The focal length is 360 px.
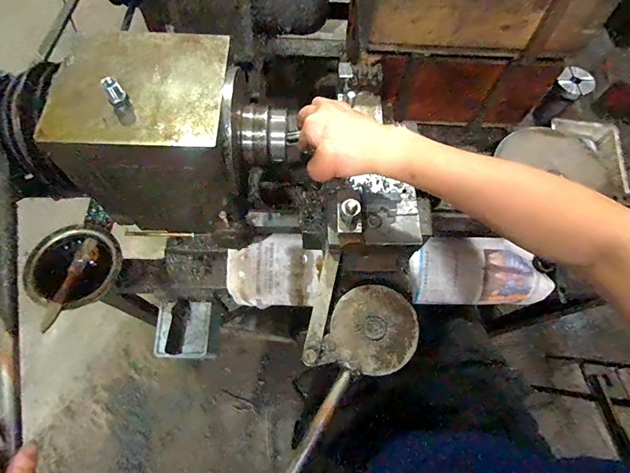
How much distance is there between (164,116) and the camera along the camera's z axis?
1.160 feet

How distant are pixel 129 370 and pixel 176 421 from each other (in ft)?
0.803

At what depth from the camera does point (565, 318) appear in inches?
23.59

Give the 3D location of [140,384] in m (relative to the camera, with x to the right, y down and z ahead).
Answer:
(-0.568, 0.482, 1.166)

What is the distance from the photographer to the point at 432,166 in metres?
0.332

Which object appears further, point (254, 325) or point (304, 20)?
point (254, 325)

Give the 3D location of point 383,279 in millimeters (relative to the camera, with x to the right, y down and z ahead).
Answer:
(88, 55, 455)

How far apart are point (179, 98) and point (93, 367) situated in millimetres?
1174

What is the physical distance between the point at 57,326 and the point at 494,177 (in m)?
1.407

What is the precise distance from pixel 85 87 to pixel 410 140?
1.103 feet

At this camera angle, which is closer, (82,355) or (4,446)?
(4,446)

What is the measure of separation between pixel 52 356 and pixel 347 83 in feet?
4.122

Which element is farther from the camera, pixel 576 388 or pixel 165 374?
pixel 165 374

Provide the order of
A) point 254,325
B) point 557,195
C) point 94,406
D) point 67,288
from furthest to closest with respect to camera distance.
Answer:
point 94,406
point 254,325
point 67,288
point 557,195

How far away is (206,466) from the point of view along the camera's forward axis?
1135mm

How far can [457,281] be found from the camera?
60.3 centimetres

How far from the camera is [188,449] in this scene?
3.746 feet

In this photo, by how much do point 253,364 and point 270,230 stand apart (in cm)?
86.9

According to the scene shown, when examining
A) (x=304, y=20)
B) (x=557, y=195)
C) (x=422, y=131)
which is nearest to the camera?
(x=557, y=195)

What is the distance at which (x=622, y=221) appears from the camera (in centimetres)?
27.7

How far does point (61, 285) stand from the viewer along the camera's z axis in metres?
0.542

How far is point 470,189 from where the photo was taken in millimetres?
322

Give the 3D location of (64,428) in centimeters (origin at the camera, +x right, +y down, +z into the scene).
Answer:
(-77.0, 58.8, 109.7)
